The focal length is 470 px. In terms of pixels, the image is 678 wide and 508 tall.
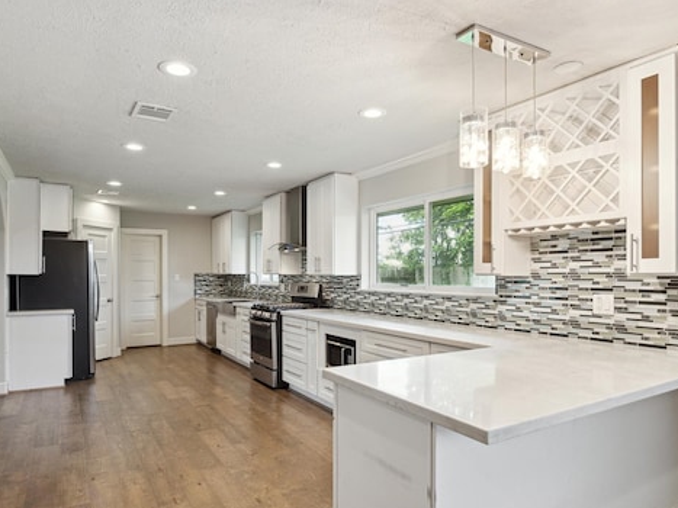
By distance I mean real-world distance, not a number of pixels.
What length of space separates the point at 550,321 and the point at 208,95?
2.49 metres

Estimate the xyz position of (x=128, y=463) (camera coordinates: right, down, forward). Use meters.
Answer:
(-1.38, 1.38, 3.01)

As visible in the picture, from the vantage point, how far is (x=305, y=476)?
110 inches

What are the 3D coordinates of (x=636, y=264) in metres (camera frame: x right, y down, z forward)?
(1.40, 0.05, 2.19)

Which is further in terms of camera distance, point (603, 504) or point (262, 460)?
point (262, 460)

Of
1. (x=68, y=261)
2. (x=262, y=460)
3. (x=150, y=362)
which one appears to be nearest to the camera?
(x=262, y=460)

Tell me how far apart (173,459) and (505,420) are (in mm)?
2571

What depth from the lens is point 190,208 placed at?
24.3 feet

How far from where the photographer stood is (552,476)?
1.74 m

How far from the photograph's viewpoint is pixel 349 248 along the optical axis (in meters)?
4.76

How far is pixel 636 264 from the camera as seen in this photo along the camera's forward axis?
2185mm

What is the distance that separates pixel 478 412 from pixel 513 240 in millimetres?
1807

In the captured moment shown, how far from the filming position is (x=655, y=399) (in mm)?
2162

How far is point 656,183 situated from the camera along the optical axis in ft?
6.98

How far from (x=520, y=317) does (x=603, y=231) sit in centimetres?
77

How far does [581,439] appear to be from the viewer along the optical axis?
1.85 metres

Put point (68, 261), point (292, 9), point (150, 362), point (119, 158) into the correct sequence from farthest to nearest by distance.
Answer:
1. point (150, 362)
2. point (68, 261)
3. point (119, 158)
4. point (292, 9)

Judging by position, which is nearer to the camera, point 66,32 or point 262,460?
point 66,32

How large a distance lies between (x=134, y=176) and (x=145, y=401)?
232 centimetres

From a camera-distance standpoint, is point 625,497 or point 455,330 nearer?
point 625,497

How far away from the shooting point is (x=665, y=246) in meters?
2.08

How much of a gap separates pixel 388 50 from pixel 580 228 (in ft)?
4.46

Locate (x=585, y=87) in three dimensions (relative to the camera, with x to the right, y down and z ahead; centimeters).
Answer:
(129, -86, 247)
